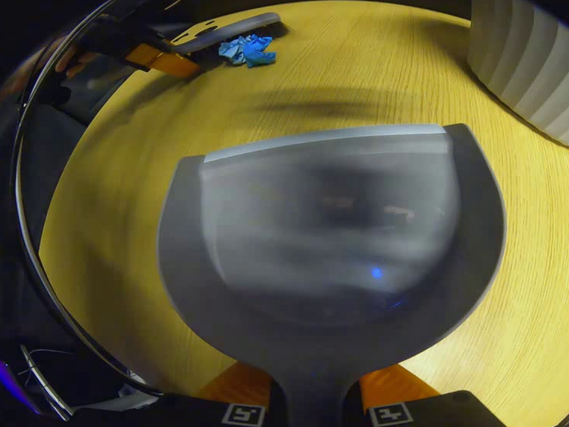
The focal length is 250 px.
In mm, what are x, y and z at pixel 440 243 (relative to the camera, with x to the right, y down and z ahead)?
(96, 19, 129)

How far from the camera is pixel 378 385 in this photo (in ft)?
0.238

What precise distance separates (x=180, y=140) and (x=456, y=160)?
0.800 ft

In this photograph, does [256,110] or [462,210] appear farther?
[256,110]

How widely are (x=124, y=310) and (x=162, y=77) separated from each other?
39.1cm

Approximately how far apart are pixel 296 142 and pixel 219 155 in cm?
6.3

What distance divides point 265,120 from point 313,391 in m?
0.216

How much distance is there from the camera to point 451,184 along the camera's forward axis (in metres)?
0.133

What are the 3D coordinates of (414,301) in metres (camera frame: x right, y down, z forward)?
(0.076, 0.058, 0.121)

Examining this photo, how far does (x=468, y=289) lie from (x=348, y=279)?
0.072 meters

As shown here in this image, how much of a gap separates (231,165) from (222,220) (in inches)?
1.90

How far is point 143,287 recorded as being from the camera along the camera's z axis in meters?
0.191

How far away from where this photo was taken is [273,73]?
0.720ft

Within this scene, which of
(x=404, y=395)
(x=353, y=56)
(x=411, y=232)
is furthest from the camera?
(x=353, y=56)

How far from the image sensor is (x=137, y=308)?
189 mm

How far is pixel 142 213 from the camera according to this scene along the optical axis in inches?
8.48

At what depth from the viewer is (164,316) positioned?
0.175 m

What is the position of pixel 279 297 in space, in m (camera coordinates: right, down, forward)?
(-0.004, 0.061, 0.149)

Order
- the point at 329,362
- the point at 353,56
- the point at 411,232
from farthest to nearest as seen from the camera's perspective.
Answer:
1. the point at 353,56
2. the point at 411,232
3. the point at 329,362

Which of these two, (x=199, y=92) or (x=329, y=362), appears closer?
(x=329, y=362)

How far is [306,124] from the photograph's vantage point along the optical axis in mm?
183

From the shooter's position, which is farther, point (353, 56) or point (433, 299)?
point (353, 56)

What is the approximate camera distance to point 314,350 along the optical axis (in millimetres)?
110
